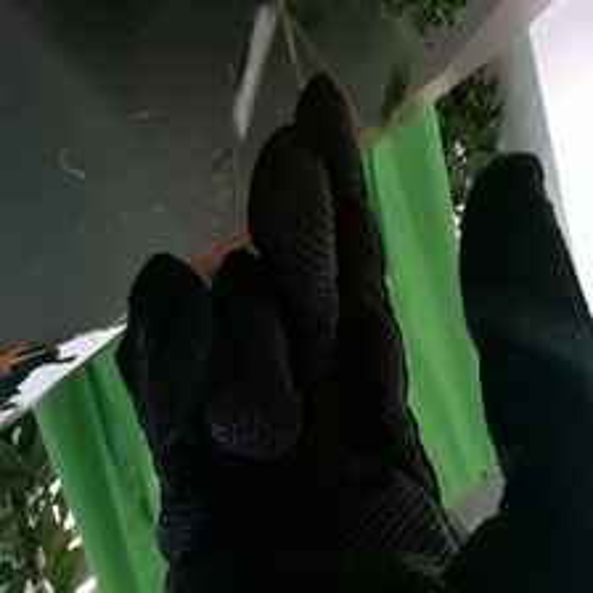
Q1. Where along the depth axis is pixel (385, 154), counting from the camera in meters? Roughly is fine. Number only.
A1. 1.4

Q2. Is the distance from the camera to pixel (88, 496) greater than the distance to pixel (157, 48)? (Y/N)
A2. Y

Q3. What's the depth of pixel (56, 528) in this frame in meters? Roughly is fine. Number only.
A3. 2.3

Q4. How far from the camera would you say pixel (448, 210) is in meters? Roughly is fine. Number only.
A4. 1.4

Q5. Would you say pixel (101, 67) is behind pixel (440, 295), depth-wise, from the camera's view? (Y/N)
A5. N

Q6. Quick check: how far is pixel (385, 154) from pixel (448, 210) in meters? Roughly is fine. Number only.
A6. 0.3

